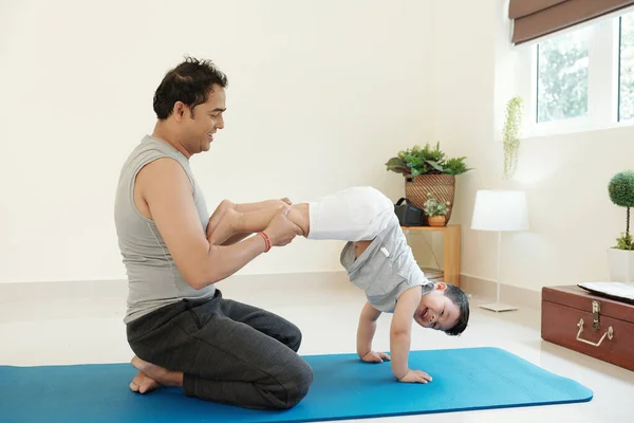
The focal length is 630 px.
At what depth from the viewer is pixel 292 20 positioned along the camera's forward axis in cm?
490

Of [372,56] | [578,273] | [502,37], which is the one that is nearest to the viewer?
[578,273]

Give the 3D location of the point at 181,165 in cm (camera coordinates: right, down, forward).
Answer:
(-45, -15, 207)

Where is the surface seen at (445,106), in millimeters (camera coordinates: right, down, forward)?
(1022, -837, 5012)

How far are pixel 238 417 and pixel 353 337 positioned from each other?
1298 mm

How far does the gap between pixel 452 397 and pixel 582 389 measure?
1.66 ft

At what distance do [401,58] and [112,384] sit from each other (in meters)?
3.68

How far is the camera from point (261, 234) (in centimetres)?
213

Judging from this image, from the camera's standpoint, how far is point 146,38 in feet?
15.1

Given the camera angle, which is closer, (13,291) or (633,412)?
(633,412)

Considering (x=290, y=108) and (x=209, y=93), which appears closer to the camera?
(x=209, y=93)

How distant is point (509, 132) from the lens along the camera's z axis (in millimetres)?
4066

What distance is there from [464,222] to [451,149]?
23.4 inches

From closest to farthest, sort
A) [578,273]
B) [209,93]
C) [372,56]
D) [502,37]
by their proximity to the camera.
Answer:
[209,93], [578,273], [502,37], [372,56]

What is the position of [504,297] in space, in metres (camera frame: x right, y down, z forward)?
(1.25, 0.58, 4.20)

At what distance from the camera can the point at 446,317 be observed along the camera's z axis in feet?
8.07

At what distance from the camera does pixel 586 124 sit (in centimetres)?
372

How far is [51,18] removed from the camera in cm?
443

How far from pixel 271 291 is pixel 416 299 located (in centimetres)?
246

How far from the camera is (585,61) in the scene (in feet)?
12.3

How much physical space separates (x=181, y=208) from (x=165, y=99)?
41 cm

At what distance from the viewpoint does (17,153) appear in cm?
438

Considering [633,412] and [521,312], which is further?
[521,312]
